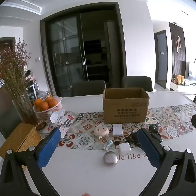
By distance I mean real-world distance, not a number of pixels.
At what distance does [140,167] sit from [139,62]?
1.626 meters

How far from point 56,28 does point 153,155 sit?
7.030 feet

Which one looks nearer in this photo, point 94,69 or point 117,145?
point 117,145

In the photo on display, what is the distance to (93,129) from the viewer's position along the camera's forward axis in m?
0.467

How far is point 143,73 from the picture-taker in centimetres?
154.6

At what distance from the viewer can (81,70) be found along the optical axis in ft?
5.655

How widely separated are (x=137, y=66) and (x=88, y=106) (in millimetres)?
1274

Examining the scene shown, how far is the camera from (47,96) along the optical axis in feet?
5.632

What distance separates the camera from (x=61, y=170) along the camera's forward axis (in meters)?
0.259

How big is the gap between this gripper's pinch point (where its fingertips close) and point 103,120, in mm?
414

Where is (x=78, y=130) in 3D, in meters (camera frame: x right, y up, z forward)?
(-0.103, -0.178, 0.471)

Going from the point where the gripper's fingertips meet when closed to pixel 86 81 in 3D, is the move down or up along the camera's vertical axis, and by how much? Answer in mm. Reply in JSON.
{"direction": "up", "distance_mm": 208}

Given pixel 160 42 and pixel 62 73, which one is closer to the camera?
pixel 62 73

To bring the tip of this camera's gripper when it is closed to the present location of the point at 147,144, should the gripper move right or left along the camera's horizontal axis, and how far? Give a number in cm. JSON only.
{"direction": "right", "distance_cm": 5.0}

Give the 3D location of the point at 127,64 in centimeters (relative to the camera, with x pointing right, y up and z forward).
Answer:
(51.4, 59.4, 149.9)

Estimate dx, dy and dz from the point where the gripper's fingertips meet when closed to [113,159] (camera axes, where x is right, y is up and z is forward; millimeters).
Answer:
(54, -177, 147)

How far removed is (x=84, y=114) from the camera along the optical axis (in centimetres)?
61.5

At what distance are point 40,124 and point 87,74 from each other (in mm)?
1391

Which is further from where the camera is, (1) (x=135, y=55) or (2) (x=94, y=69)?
(2) (x=94, y=69)

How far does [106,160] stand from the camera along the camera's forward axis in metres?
0.278

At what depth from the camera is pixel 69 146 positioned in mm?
377

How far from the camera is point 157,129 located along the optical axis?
14.38 inches

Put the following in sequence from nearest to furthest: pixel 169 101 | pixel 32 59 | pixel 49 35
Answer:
pixel 169 101, pixel 49 35, pixel 32 59

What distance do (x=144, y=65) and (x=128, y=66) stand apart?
1.061ft

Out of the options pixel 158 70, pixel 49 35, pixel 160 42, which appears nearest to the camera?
pixel 49 35

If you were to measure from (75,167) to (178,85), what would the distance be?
290.9 cm

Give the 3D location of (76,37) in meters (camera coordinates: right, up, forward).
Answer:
(-0.407, 1.150, 1.441)
